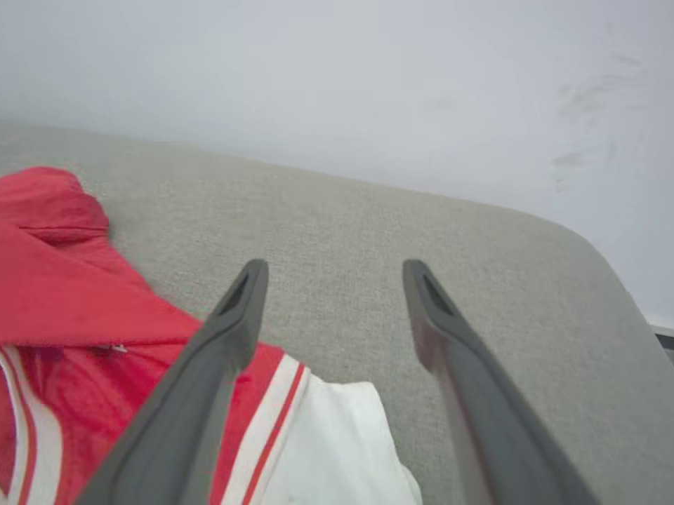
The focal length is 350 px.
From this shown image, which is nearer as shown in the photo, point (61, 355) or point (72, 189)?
point (61, 355)

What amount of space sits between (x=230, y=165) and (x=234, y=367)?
1.225ft

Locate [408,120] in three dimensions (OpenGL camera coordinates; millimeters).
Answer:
(112, 206, -533)

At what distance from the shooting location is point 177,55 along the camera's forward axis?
0.524m

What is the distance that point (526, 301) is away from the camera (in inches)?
11.98

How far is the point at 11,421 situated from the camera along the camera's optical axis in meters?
0.171

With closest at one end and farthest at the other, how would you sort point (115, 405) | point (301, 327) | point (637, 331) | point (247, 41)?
1. point (115, 405)
2. point (301, 327)
3. point (637, 331)
4. point (247, 41)

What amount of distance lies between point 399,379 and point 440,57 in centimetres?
44.2

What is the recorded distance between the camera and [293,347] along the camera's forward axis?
23.4cm

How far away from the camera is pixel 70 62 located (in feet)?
1.833

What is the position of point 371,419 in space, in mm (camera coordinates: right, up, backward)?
(20, -98, -201)

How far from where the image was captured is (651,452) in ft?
0.716

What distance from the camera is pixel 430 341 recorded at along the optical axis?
3.29 inches

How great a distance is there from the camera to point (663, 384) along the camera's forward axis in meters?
0.261

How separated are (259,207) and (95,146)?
240 millimetres

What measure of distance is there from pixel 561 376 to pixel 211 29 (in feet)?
1.971

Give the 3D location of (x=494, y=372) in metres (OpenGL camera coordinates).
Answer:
(0.032, -0.024, -0.070)

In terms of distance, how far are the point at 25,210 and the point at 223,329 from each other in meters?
0.268

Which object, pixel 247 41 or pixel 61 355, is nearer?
pixel 61 355

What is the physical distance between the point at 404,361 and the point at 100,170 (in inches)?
14.44

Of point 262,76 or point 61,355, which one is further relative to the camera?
point 262,76

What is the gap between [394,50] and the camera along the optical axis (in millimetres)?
475

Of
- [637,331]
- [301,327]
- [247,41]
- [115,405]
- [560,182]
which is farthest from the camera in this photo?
[560,182]
